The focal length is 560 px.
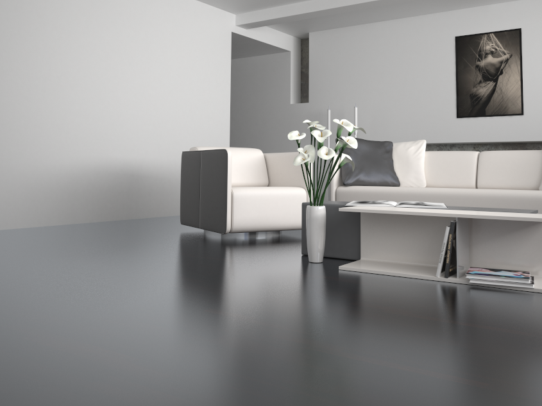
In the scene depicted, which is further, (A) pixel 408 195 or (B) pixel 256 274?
(A) pixel 408 195

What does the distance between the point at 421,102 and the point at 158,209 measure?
3.50 metres

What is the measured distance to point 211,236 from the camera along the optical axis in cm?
439

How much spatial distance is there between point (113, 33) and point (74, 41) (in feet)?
1.61

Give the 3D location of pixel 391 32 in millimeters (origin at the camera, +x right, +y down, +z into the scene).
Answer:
(1583, -2223, 7199)

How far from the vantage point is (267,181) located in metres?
4.87

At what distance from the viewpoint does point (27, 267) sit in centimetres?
291

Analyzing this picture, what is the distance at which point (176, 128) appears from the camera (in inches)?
245

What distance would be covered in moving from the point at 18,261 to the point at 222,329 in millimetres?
1743

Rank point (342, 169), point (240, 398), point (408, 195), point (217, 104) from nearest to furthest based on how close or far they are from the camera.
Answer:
1. point (240, 398)
2. point (408, 195)
3. point (342, 169)
4. point (217, 104)

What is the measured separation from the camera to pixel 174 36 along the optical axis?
6.10 meters

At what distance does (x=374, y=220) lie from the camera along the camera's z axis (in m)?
3.18

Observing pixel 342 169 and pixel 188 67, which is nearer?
pixel 342 169

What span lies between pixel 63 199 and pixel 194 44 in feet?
7.96

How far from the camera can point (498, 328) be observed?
75.9 inches

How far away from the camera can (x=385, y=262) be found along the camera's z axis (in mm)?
3154

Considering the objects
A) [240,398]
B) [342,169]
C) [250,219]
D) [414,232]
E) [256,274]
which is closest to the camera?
[240,398]

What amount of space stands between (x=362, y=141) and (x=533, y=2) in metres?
2.94

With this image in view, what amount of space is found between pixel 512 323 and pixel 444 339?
351 mm

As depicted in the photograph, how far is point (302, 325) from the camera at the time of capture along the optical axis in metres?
1.92

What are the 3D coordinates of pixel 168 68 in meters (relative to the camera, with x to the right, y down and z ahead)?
(-1.13, -1.47, 6.06)

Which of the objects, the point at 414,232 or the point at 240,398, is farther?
the point at 414,232

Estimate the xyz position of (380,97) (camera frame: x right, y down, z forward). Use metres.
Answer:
(1.44, -1.38, 7.34)
